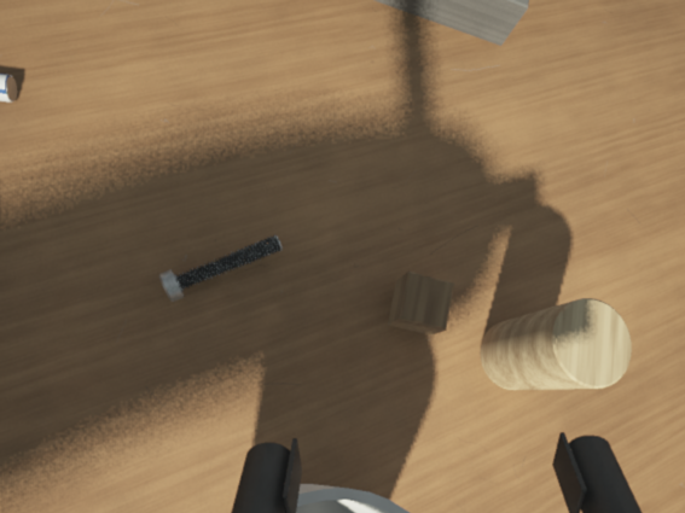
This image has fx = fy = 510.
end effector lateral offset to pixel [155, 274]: left by 10 centimeters
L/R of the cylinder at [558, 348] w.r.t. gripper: right
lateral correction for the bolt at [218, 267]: left
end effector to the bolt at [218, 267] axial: 10 centimeters
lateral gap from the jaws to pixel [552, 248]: right by 8 centimeters
